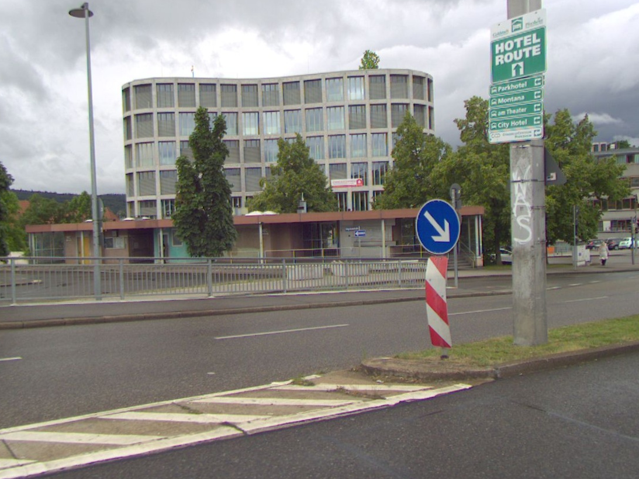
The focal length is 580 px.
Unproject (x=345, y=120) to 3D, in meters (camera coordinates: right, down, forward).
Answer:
(3.22, -14.92, 75.69)

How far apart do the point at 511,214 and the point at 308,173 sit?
3880cm

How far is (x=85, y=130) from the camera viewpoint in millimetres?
14061

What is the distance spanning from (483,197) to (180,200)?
2835 cm

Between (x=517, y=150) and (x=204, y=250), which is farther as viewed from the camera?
(x=204, y=250)

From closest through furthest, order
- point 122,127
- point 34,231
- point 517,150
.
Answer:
point 517,150
point 34,231
point 122,127

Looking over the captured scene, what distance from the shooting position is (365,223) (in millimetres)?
38916

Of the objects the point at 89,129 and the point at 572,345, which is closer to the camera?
the point at 572,345

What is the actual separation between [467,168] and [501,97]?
4123 centimetres

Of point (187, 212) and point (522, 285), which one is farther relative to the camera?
point (187, 212)

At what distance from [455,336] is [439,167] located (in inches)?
1402

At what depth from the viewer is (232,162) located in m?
74.5

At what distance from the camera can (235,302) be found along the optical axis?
13.2 metres

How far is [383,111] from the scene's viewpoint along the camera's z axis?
76430 mm

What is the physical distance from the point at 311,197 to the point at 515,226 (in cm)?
3832

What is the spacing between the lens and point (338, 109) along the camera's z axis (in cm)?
7631

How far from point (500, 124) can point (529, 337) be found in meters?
2.63

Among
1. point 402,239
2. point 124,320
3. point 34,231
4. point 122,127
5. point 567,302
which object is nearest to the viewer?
point 124,320

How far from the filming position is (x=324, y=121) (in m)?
75.8

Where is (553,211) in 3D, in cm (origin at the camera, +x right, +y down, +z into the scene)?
(1494, -178, 3967)

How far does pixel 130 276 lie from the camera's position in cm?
1352

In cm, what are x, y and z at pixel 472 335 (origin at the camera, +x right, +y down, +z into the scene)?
(211, 129, 856)

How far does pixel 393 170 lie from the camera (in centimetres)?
4860
